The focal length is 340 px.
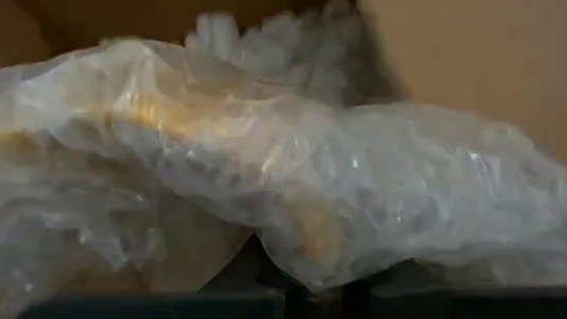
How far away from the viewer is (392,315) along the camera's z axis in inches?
1.85

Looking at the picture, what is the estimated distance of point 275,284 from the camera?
0.191 feet

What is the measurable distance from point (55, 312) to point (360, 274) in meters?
0.049

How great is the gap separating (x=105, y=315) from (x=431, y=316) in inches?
1.38

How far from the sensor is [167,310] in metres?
0.033

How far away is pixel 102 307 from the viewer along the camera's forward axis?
0.032 meters

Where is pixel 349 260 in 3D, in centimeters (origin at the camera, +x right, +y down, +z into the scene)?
(1.3, 2.1, 6.9)

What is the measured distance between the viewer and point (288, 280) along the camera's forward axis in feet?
0.203

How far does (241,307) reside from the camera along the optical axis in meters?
0.033

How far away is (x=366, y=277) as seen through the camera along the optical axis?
0.062 m

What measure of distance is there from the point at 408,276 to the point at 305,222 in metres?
0.024

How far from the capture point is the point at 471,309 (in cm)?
3.5

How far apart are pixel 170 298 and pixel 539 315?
38mm

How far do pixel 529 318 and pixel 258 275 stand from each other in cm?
4.0

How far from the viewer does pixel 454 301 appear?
0.115 ft

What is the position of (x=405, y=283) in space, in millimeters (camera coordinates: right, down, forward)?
(21, 22, 59)

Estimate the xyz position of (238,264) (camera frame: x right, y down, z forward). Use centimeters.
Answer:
(-0.9, 2.1, 6.6)
